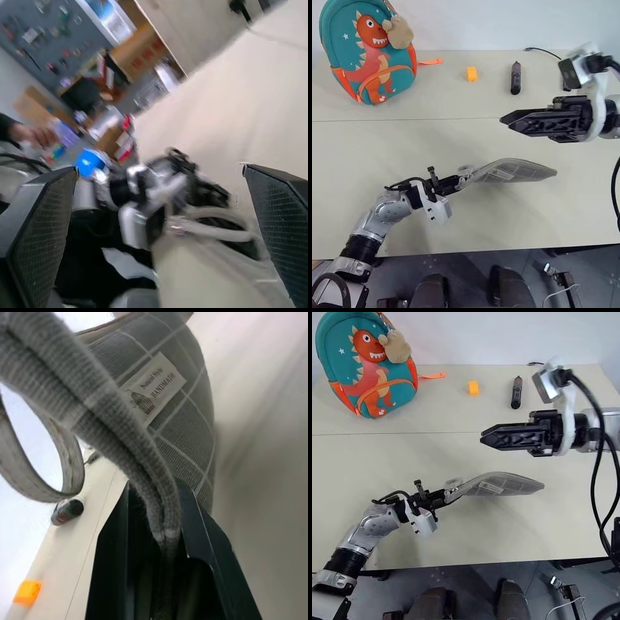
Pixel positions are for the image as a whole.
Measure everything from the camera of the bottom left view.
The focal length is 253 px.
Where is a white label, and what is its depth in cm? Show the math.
Pixel: (152, 387)
Endpoints: (138, 372), (167, 403)
Apparent span = sqrt((167 - 138)^2 + (403 - 372)^2) = 42 px
Real span: about 2.1 cm
Distance from the camera = focal length * real span / apparent span = 253 * 2.1 / 42 = 12.7 cm
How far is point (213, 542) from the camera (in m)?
0.06
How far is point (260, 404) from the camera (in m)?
0.21
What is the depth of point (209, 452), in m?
0.14
